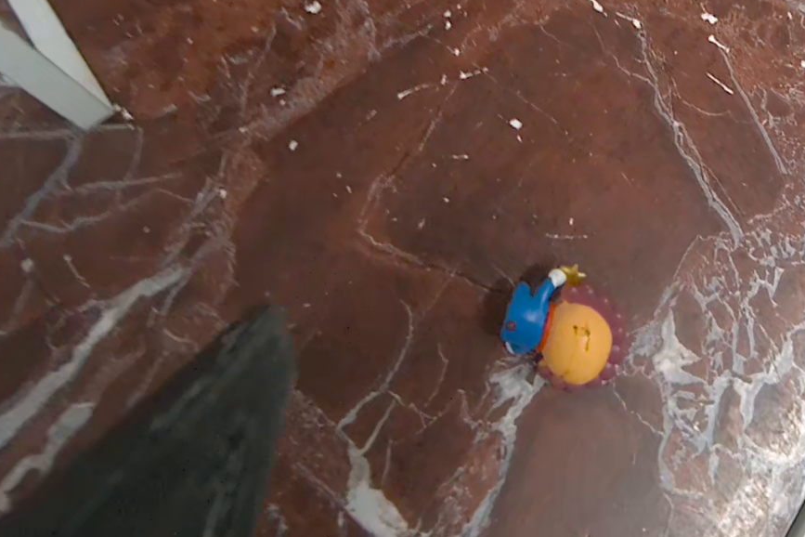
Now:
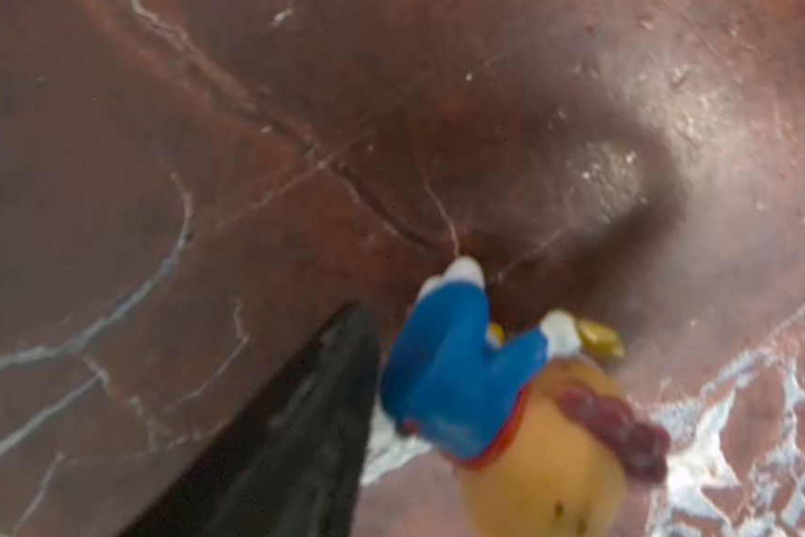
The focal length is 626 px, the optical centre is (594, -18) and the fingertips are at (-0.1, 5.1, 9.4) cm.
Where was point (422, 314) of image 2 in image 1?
[509, 311]
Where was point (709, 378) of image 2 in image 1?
[655, 307]
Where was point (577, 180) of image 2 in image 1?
[552, 239]
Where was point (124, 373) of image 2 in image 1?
[404, 393]
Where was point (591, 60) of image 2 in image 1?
[539, 190]
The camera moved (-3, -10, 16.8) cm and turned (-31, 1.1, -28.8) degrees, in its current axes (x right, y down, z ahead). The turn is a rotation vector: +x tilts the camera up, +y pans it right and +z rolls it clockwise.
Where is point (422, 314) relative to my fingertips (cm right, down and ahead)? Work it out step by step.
Same point in image 1: (509, 311)
Lens distortion: small
Corrected for the turn = (509, 311) rotated by (31, -1.1, 28.8) degrees = (451, -115)
Parallax in y = -115 − 314 = -429 px
Pixels from centre = -115 − (-18) = -97 px
Depth = (focal length × move down − pixels from centre × move ahead) ÷ parallax = (626 × (-10) − (-97) × 16.8) ÷ (-429) = (-6260 − (-1629.6)) ÷ (-429) = -4630.4 ÷ (-429) = 10.8 cm
Right of the camera ≈ -3.0 cm
Down from the camera ≈ 5.4 cm
Offset = (right, down, depth) − fingertips = (-3.0, 5.4, 10.8) − (-0.1, 5.1, 9.4) = (-2.9, 0.3, 1.4) cm
Between the fingers? maybe
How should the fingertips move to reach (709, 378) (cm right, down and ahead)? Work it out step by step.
Same point in image 1: (655, 307)
Lens distortion: small
Corrected for the turn = (655, 307) rotated by (31, -1.1, 28.8) degrees = (570, -57)
Parallax in y = -57 − 378 = -435 px
Pixels from centre = -57 − (-18) = -39 px
Depth = (focal length × move down − pixels from centre × move ahead) ÷ parallax = (626 × (-10) − (-39) × 16.8) ÷ (-435) = (-6260 − (-655.2)) ÷ (-435) = -5604.8 ÷ (-435) = 12.9 cm
Right of the camera ≈ 2.4 cm
Down from the camera ≈ 7.6 cm
Offset = (right, down, depth) − fingertips = (2.4, 7.6, 12.9) − (-0.1, 5.1, 9.4) = (2.5, 2.5, 3.5) cm
Between the fingers? no
